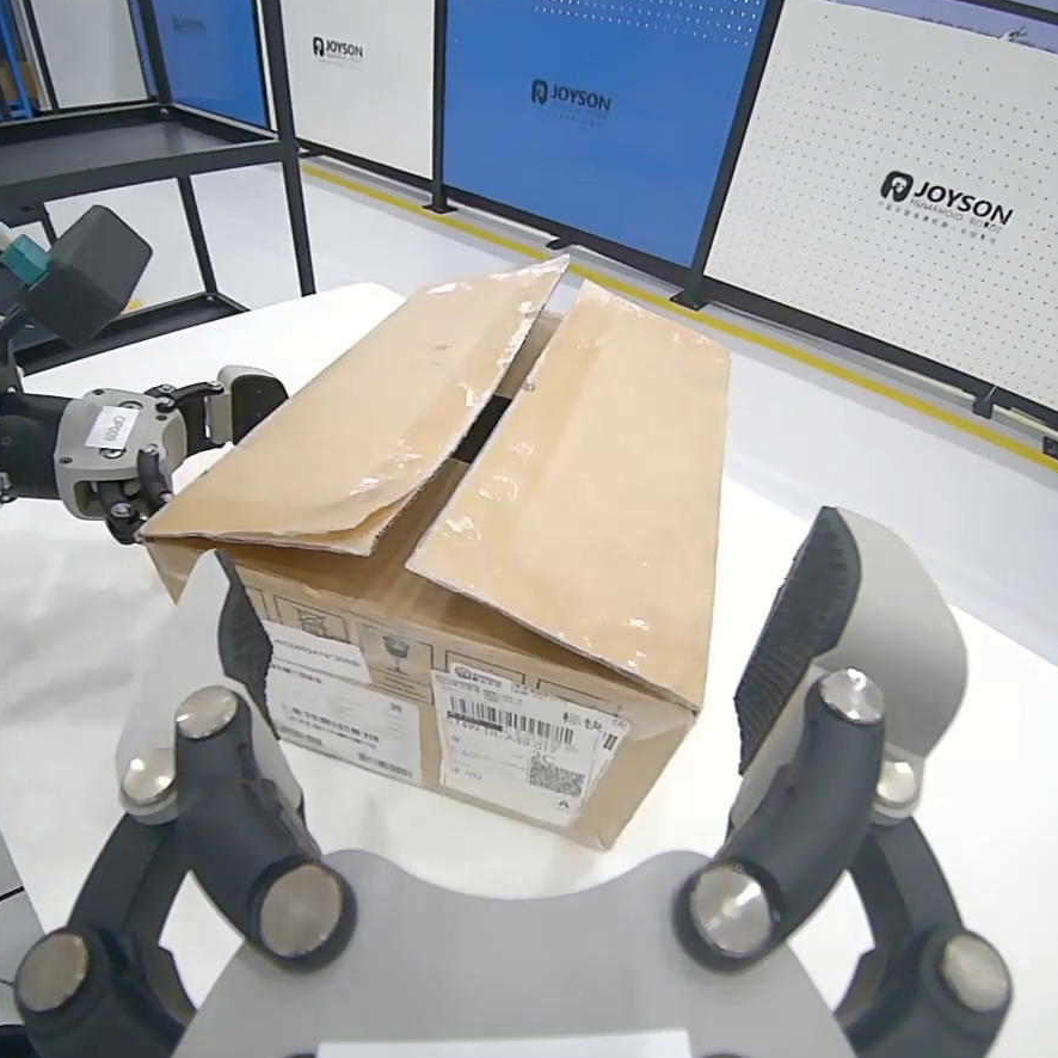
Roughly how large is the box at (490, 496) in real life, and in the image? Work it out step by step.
Real span ≈ 34.7 cm
Edge pixels: (345, 759), (605, 291)
Span in pixels = sqrt((605 - 345)^2 + (759 - 291)^2) = 535 px
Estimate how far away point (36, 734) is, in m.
0.33
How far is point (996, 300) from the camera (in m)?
1.91
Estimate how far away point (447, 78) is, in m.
2.57
